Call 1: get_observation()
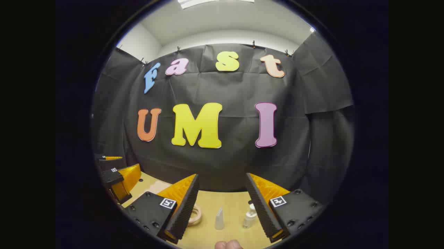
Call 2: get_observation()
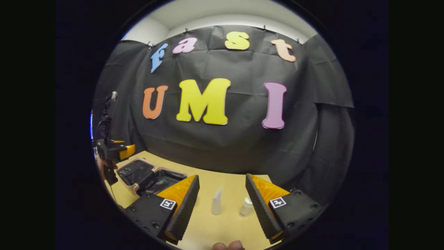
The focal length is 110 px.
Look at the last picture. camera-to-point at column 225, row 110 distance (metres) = 0.692
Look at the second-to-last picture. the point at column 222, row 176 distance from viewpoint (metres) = 0.747
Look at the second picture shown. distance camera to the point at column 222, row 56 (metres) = 0.622
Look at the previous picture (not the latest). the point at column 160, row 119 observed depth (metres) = 0.794
